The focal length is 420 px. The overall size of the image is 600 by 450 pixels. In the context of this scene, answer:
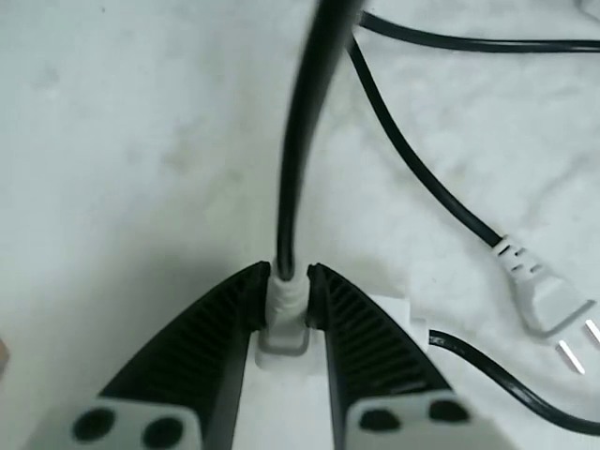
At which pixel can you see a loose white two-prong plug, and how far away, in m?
(547, 302), 0.145 m

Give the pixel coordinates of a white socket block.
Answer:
(398, 308)

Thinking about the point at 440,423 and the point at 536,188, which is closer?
the point at 440,423

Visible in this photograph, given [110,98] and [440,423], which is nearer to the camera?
[440,423]

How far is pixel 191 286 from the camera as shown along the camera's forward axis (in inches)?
5.85

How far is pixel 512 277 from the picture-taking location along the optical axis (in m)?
0.15

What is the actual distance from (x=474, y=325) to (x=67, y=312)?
14.2 centimetres

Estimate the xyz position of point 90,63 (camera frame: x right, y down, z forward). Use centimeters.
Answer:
(-7.9, -5.9, 15.4)

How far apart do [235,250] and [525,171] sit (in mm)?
109

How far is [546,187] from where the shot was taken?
15.6 cm

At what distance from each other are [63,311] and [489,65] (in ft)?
0.58

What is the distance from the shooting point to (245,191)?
0.15m

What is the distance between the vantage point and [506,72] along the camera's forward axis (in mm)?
158

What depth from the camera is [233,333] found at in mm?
104

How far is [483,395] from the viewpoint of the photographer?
5.84 inches

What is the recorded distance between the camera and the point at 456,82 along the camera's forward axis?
0.16 m

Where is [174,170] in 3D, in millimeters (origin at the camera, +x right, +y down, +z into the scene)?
(-48, -20, 152)
